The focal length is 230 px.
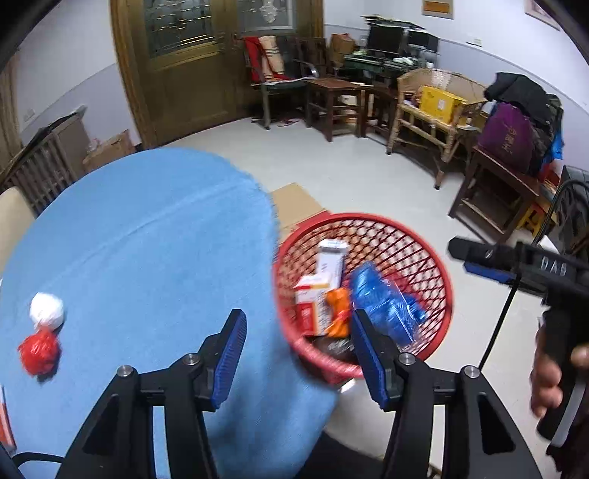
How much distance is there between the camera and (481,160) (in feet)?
2.741

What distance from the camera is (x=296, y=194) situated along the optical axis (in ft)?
1.841

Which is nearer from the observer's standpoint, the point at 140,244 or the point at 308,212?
the point at 140,244

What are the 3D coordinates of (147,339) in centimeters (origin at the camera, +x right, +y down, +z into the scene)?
(-14.3, 9.4, 17.7)

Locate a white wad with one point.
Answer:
(47, 311)

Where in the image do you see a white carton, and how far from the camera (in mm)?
(329,260), 327 mm

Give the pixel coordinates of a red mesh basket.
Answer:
[373,219]

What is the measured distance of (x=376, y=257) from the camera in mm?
355

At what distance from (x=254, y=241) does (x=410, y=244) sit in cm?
21.8

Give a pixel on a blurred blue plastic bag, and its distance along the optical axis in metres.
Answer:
(385, 302), 0.268 metres

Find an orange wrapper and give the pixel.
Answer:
(337, 309)

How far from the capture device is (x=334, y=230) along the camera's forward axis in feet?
1.120

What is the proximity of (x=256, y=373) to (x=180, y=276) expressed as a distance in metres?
0.132

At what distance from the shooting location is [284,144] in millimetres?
1799

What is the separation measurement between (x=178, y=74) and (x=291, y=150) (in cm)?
153.4

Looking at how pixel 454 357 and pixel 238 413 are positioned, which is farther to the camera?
pixel 454 357

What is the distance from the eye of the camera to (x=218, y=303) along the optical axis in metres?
0.203

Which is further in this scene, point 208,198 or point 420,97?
point 420,97

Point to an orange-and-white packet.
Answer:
(1, 416)

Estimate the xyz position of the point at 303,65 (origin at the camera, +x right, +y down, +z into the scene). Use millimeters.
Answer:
(94, -1909, 2023)

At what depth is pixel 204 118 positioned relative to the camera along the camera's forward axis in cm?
220.1

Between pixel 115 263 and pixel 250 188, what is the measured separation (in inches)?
8.65

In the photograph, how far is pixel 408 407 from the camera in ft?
0.154
